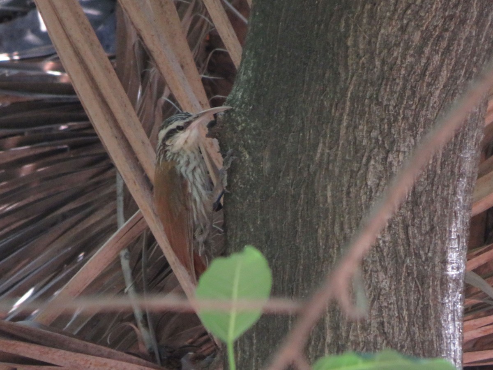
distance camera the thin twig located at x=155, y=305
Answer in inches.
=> ~22.0in.
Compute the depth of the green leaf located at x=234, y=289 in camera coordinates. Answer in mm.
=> ~550mm.
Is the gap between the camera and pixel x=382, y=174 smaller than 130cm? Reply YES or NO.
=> YES.
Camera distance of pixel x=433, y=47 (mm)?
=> ~818mm.
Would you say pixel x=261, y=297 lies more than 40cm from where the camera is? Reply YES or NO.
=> YES.
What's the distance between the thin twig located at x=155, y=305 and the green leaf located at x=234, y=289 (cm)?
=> ~5.7cm.
